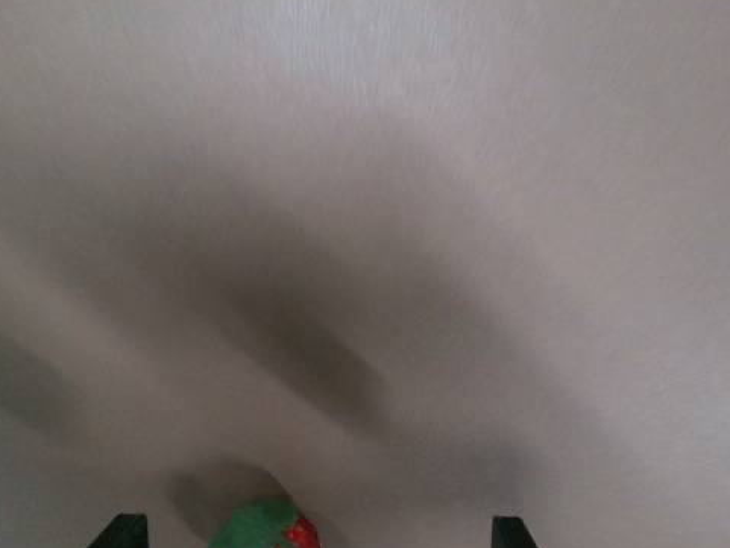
> Which is further into the scene, the point at (474, 516) or the point at (295, 134)?
The point at (474, 516)
> The point at (516, 260) is less than 10 cm from camera, true? Write 1 for yes and 0 for no.
0
> i need the depth for the point at (436, 229)
15.2 cm
